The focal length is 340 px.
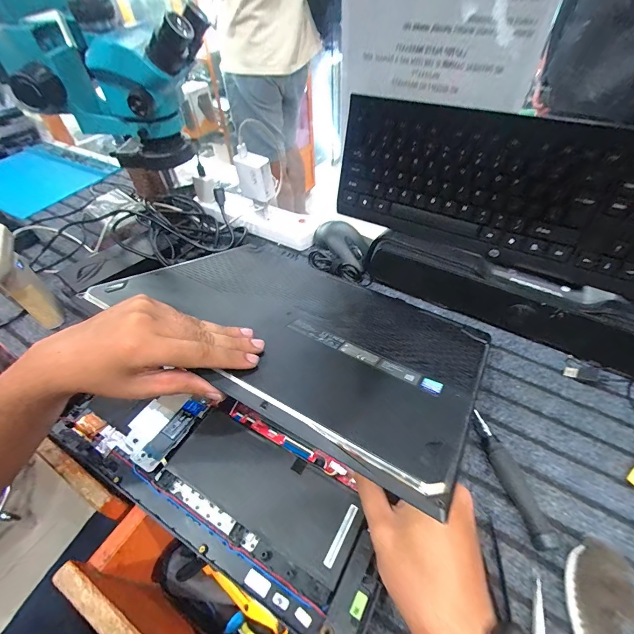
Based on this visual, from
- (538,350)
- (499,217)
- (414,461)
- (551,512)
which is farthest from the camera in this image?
(538,350)

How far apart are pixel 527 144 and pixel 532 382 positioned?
263 millimetres

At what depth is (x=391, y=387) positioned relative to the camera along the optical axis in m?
0.307

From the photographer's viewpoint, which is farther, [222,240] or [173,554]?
[222,240]

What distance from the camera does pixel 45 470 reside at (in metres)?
1.169

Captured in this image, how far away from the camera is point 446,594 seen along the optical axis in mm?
204

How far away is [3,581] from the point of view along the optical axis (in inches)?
36.63

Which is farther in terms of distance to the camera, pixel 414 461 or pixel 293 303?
pixel 293 303

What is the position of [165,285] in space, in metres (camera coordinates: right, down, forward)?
(-0.179, -0.037, 0.402)

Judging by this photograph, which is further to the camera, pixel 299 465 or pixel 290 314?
pixel 290 314

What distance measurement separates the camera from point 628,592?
255mm

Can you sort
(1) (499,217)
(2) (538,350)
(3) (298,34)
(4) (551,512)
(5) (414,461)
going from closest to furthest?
(5) (414,461), (4) (551,512), (1) (499,217), (2) (538,350), (3) (298,34)

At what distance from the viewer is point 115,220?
23.21 inches

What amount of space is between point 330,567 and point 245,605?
16.2 centimetres

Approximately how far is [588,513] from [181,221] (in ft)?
2.323

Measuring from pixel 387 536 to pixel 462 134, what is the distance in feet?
1.287

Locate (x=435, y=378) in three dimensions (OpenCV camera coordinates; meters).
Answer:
(0.113, 0.059, 0.323)

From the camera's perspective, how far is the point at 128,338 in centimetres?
24.5

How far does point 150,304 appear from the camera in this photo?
0.899ft

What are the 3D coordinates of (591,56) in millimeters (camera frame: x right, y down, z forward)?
(760, -721, 940)

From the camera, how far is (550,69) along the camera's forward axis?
3.329 feet

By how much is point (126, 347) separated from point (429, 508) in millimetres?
229

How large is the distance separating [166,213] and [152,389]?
47.7 cm
